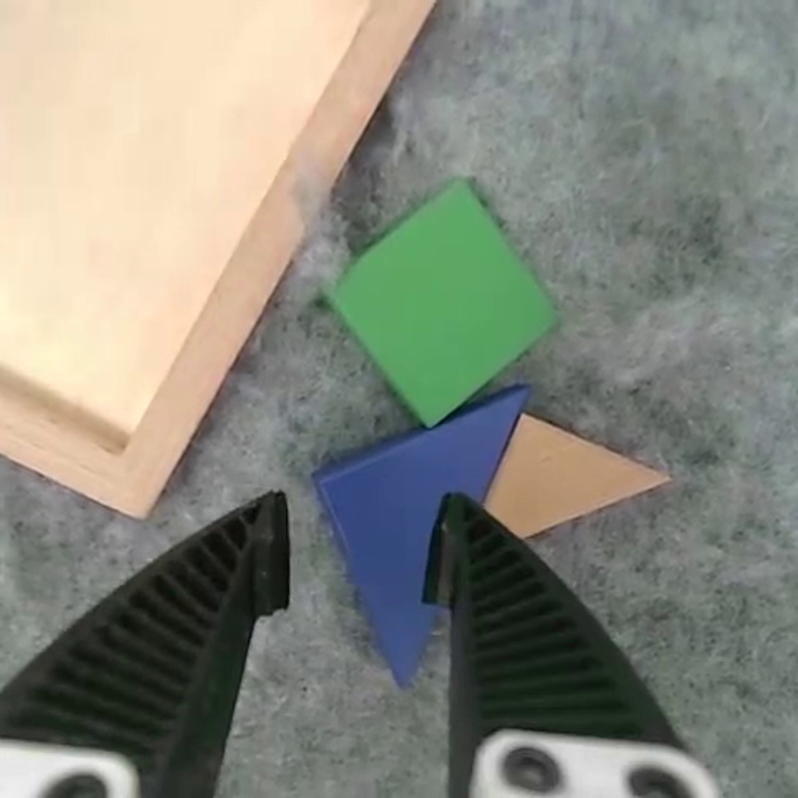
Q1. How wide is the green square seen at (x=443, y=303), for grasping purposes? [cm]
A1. about 4 centimeters

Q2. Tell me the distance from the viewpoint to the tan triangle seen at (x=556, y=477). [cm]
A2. about 16 centimeters

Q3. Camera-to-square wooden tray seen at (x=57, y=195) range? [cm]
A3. about 15 centimeters

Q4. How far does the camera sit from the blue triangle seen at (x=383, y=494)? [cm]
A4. about 15 centimeters

